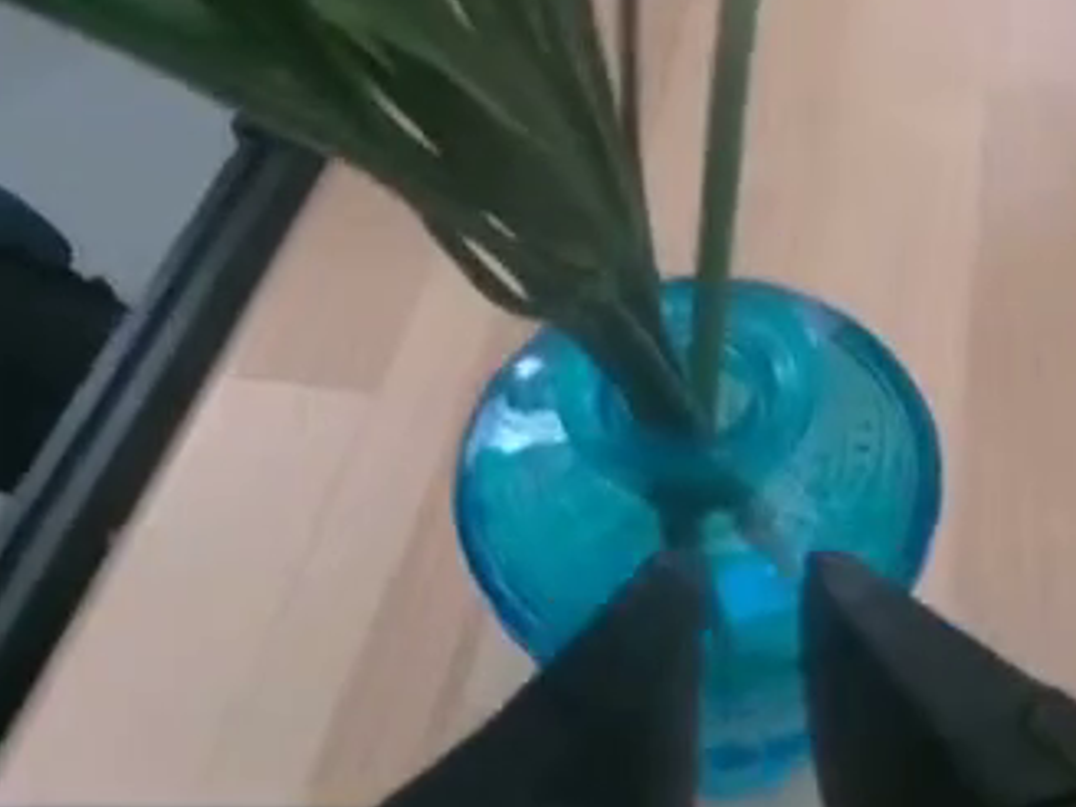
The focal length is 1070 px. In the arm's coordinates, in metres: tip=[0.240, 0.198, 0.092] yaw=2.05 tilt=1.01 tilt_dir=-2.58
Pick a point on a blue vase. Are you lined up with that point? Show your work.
Blue vase: at (825, 437)
Going straight down, the gripper lands at: (770, 690)
Offset right in the picture ≈ 0.009 m
Offset up in the picture ≈ 0.027 m
Picture right, in the arm's axes = (cos(yaw), sin(yaw)) = (cos(2.05), sin(2.05)) = (-0.461, 0.887)
Picture up, in the arm's axes = (-sin(yaw), cos(yaw)) = (-0.887, -0.461)
Move = offset right × picture right + offset up × picture up = 0.009 × (-0.461, 0.887) + 0.027 × (-0.887, -0.461) = (-0.028, -0.004) m
Goal = tip + move = (0.240, 0.198) + (-0.028, -0.004) = (0.212, 0.194) m
Distance to move = √((-0.028)² + (-0.004)²) = 0.028 m
Lined up (within 0.02 m)? 0.028 ≥ 0.02, so no
